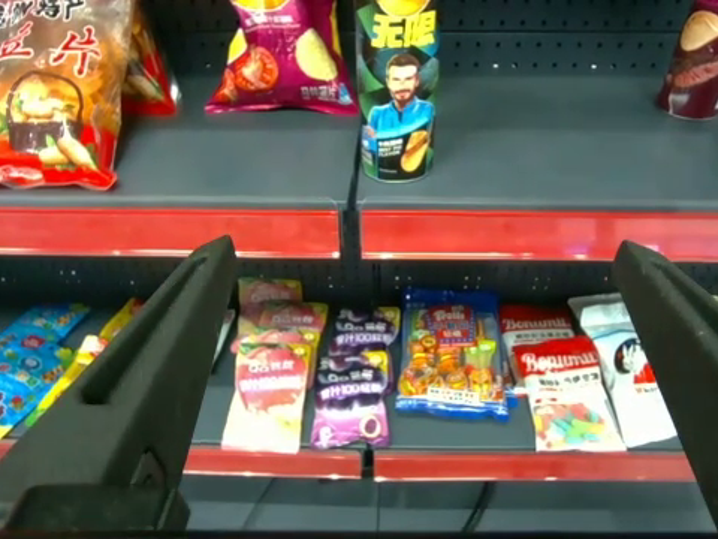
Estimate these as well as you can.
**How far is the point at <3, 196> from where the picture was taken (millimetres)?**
443

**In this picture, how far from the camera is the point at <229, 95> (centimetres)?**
54.4

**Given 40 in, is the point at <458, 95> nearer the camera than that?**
yes

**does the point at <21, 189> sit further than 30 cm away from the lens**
yes

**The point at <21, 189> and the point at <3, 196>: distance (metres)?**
0.015

